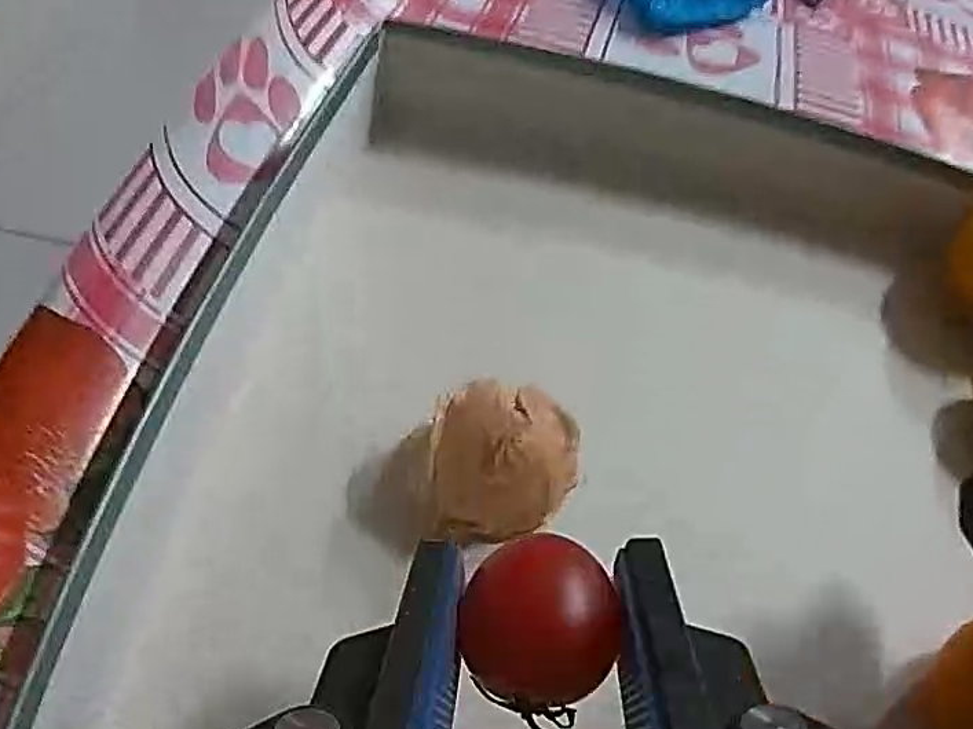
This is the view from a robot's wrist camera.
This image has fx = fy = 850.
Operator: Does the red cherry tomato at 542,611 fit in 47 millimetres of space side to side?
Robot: Yep
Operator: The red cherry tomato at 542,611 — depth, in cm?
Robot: The depth is 10.3 centimetres.
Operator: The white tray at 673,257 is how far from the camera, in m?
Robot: Maybe 0.222 metres.
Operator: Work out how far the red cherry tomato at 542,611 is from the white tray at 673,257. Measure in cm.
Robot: Best guess: 13.7 centimetres.
